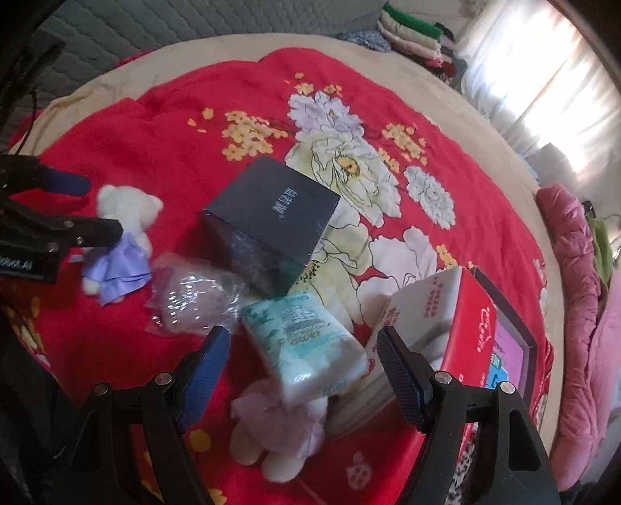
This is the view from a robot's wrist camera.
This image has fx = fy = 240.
[INFO] the surface at (409, 131) depth: 38 centimeters
[INFO] nearer of the surface at (224, 304) and the surface at (370, 462): the surface at (370, 462)
[INFO] the tissue pack located at (307, 346) z-depth: 12 centimeters
